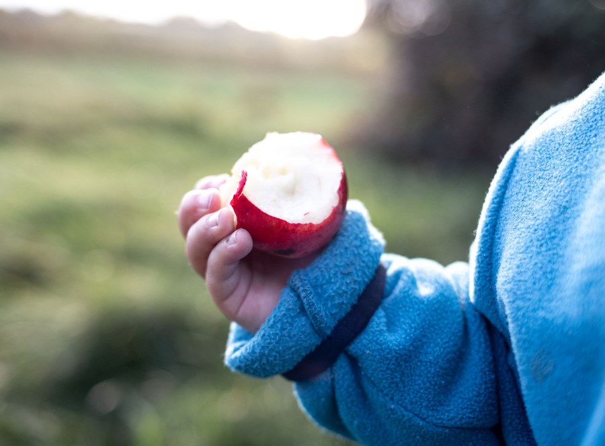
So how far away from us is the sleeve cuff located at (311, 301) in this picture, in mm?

Maybe 426 mm.

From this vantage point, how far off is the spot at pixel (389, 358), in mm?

Roughly 422 mm from the viewpoint.

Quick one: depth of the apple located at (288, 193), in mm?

Its depth is about 460 mm.

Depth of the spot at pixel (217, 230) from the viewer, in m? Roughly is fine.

Somewhere near 0.43 m.

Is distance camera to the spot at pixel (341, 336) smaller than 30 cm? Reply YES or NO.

NO.

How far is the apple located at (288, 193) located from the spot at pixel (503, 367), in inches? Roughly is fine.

That's roughly 6 in.

